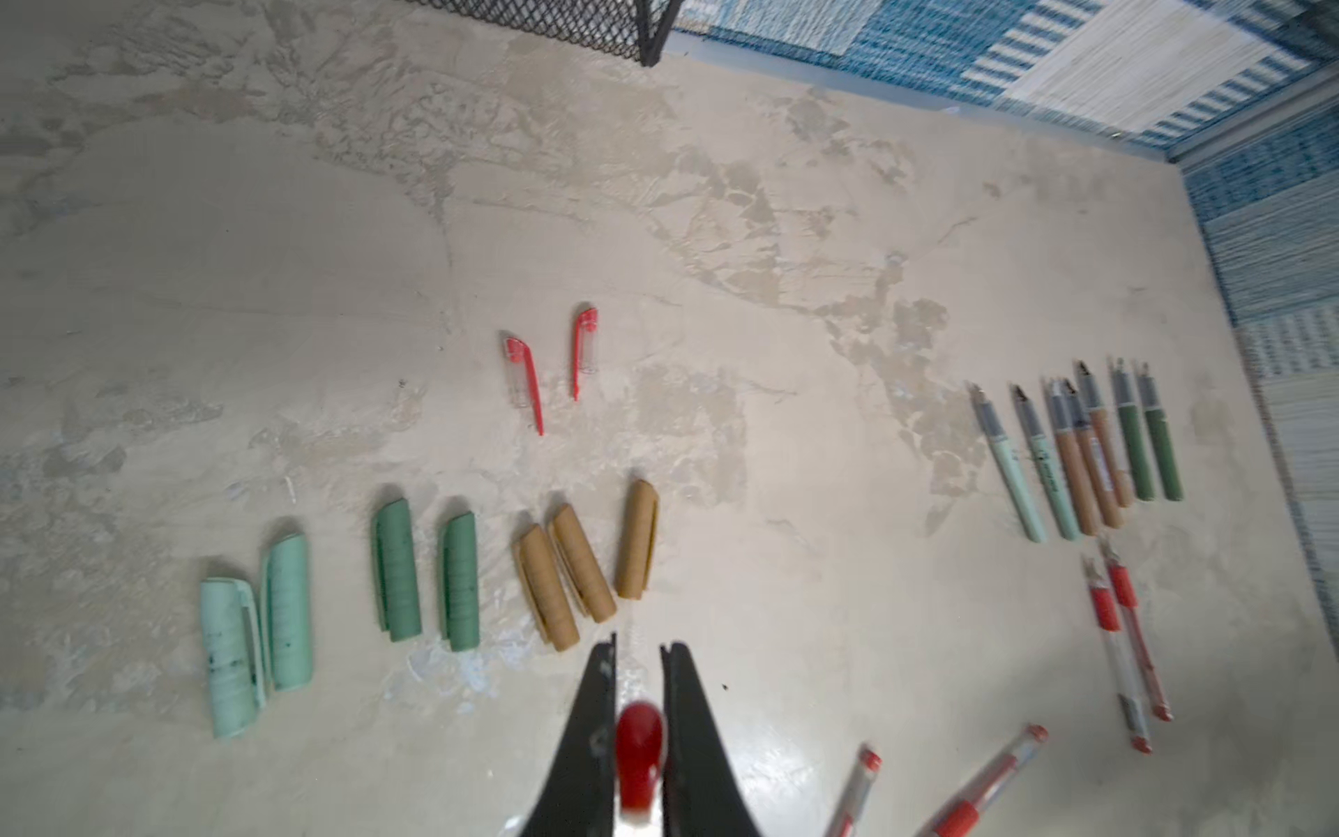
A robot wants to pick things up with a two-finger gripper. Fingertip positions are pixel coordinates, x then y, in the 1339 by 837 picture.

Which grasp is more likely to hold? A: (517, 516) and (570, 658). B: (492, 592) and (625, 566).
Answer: A

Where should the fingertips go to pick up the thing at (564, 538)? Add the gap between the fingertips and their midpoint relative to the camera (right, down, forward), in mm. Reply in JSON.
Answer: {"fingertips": [[503, 610], [610, 544]], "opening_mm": 61, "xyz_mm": [-43, 83, 242]}

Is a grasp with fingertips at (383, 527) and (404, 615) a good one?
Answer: No

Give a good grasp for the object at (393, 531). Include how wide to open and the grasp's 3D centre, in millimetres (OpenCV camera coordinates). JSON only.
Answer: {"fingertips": [[390, 469], [410, 672]], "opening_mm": 87, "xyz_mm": [-113, 72, 220]}

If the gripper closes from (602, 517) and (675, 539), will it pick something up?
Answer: Yes

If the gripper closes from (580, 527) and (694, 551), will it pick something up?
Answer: No

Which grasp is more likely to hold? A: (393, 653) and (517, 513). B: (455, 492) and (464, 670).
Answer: B

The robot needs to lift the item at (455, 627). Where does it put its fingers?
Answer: [[461, 495], [464, 665]]

